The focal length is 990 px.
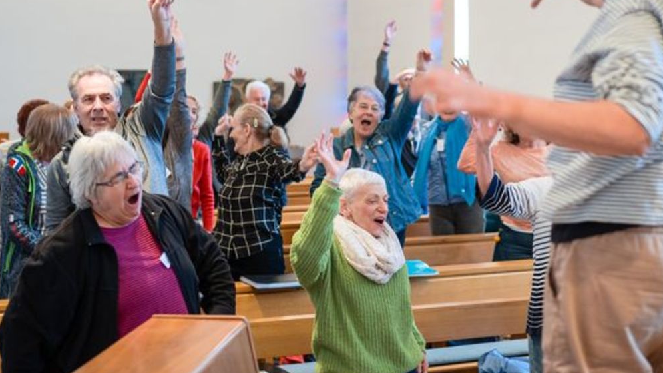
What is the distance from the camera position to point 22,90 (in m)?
13.5

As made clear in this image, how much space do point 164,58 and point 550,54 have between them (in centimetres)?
707

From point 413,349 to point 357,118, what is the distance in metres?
2.36

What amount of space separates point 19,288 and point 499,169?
85.2 inches

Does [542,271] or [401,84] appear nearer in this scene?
[542,271]

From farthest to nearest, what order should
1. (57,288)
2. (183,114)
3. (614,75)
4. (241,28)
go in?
(241,28), (183,114), (57,288), (614,75)

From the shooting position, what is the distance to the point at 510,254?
5.27 meters

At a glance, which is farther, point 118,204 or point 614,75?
point 118,204

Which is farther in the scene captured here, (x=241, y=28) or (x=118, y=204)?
(x=241, y=28)

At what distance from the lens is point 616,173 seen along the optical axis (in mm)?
1512

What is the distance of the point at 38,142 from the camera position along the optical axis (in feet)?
13.4

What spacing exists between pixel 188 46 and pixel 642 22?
13.2 m

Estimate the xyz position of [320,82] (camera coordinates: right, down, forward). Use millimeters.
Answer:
(-168, -1581, 15021)

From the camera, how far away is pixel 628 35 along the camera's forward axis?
1.48 m

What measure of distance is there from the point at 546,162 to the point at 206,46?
13.1m

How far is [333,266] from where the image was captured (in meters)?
3.42

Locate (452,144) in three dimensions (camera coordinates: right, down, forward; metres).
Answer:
(0.79, -0.27, 6.40)

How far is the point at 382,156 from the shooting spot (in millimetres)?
5554

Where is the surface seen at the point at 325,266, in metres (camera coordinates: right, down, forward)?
(-0.02, 0.27, 3.36)

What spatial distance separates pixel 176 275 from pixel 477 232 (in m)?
4.13

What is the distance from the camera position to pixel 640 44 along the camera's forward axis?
1462 mm

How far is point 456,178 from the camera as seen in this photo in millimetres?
6490

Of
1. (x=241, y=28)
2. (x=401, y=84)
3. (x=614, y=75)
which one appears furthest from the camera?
(x=241, y=28)
